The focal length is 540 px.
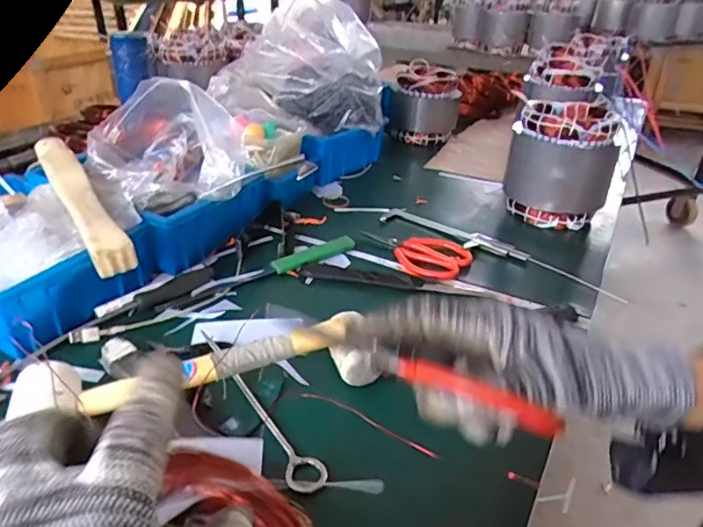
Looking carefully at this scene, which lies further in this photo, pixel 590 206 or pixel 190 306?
pixel 590 206

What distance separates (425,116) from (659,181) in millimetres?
1646

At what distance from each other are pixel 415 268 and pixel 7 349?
1.542ft

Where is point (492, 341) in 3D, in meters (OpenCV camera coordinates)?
(0.076, 0.042, 0.289)

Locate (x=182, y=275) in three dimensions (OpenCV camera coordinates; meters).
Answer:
(-0.214, 0.015, 0.682)

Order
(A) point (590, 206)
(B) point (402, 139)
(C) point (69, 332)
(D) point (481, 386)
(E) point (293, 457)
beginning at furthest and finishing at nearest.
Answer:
(B) point (402, 139) > (A) point (590, 206) > (C) point (69, 332) > (E) point (293, 457) > (D) point (481, 386)

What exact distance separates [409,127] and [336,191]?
1.010ft

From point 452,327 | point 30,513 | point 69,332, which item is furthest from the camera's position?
point 69,332

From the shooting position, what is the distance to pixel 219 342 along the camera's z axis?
57.1 cm

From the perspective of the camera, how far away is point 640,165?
2.074 meters

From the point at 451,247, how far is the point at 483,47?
3.998 feet

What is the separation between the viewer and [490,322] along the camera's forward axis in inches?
11.50

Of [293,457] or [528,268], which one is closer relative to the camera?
[293,457]

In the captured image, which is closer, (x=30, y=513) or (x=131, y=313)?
(x=30, y=513)

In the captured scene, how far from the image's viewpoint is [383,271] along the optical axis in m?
0.700

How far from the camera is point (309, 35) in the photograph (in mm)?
893

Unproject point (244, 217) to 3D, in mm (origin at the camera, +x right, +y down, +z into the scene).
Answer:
(-153, -66, 772)

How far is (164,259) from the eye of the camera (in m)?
0.678

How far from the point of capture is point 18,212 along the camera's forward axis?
23.81 inches

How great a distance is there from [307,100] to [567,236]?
47.2 centimetres

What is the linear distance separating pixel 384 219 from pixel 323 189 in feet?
0.487

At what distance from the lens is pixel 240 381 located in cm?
52.1

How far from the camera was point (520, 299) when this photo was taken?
0.664 metres
